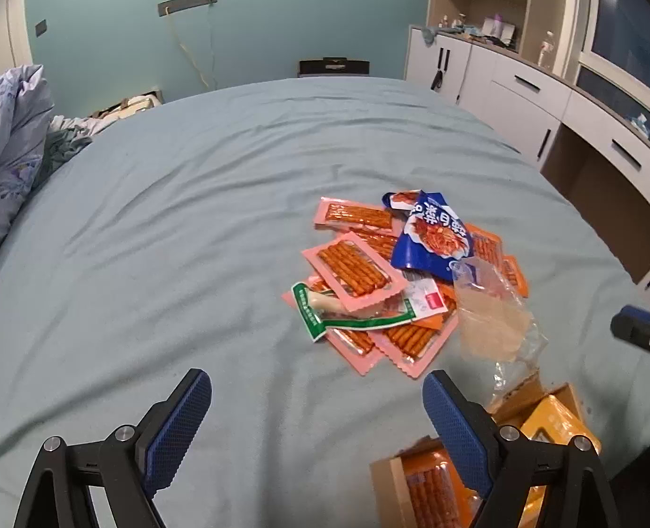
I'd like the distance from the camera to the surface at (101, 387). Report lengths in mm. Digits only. 204
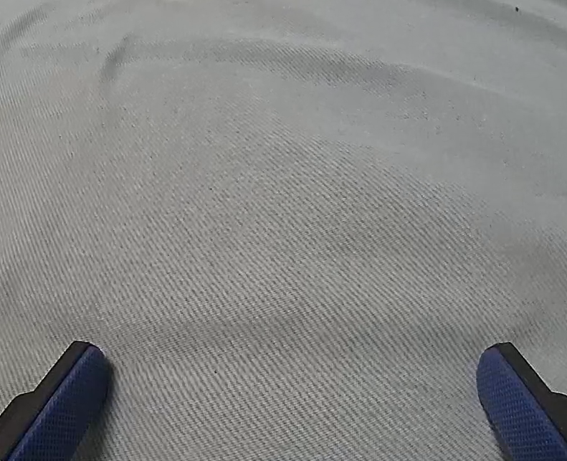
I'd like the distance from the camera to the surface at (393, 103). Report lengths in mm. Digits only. 163
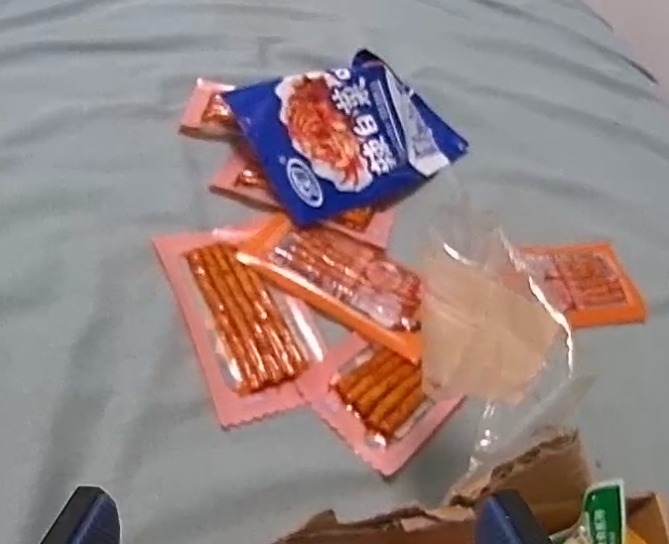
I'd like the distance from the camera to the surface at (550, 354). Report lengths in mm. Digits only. 188
